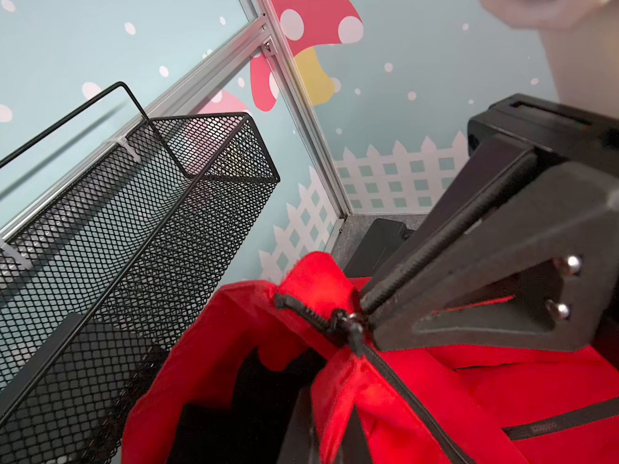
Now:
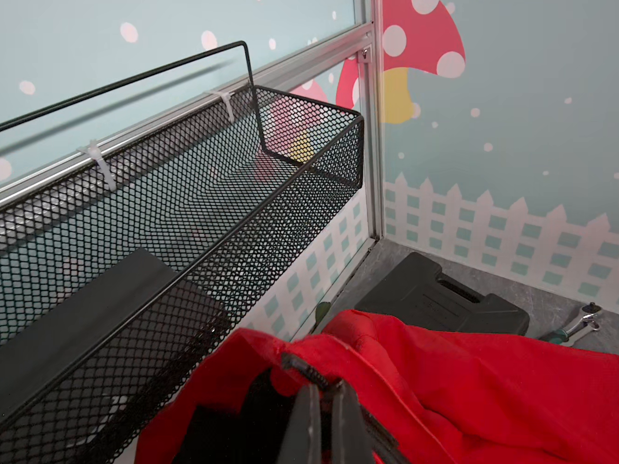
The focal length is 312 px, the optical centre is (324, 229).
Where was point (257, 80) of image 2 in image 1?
[152, 113]
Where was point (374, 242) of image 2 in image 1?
[343, 221]
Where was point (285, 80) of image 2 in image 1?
[185, 102]
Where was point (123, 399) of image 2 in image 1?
[61, 460]
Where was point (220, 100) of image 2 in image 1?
[117, 145]
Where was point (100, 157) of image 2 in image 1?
[3, 242]
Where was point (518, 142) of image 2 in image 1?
[436, 81]
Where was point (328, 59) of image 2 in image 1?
[227, 66]
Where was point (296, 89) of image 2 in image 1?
[204, 106]
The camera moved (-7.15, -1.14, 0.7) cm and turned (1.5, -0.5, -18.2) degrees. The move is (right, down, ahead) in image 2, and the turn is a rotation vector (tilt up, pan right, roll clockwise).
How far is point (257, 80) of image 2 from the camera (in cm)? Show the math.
In image 1: (152, 113)
Lens distortion: small, but non-square pixels can throw off triangulation
Depth ~ 36.7 cm
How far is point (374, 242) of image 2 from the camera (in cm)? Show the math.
In image 1: (343, 221)
Lens distortion: small
With the camera's turn undone = (343, 221) rotated by (-1.5, 0.5, 18.2) degrees = (346, 236)
Disparity in x = 346 - 374 = -28 px
Pixels from centre = 346 - 324 = 22 px
Depth = (focal length * move right - pixels from centre * move ahead) / disparity = (312 * (-7.15) - 22 * 0.7) / (-28) = (-2230.8 - 15.4) / (-28) = -2246.2 / (-28) = 80.2 cm
